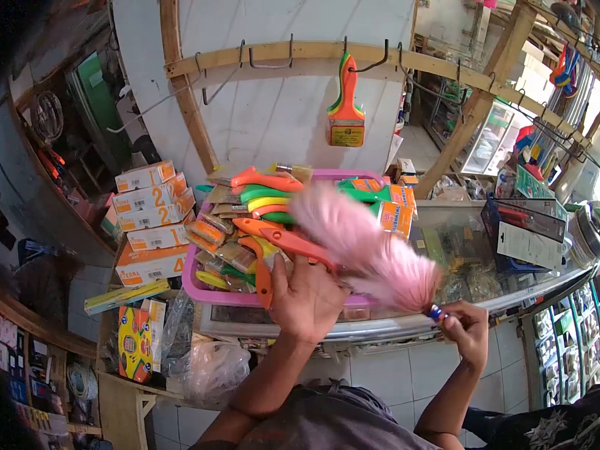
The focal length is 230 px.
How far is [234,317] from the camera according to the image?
1.578 feet

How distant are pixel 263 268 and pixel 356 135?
314mm

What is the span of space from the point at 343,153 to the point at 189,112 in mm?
422

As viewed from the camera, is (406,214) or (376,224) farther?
(406,214)

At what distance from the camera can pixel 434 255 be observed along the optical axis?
685 mm

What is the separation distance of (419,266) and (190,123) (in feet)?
1.937

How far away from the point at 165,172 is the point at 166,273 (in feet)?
0.905

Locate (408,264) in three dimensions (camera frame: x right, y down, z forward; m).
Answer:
(0.138, 0.051, 0.270)

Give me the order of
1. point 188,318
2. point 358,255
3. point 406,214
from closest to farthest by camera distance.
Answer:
point 358,255
point 406,214
point 188,318

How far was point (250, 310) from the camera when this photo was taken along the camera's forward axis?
488 mm

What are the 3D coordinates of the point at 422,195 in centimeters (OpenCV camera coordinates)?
(41.1, -10.3, 70.0)

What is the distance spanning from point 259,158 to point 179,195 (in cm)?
25.4

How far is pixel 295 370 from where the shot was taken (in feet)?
0.988

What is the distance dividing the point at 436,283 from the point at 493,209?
0.439m

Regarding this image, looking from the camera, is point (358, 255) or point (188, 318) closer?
point (358, 255)

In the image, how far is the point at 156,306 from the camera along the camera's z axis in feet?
1.737

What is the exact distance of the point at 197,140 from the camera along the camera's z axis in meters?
0.544

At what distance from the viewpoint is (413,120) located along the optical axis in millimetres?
2760

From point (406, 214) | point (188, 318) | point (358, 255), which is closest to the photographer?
point (358, 255)

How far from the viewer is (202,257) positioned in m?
0.401

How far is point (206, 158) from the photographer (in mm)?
586

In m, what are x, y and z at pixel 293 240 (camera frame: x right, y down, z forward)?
(-0.009, 0.021, 0.307)
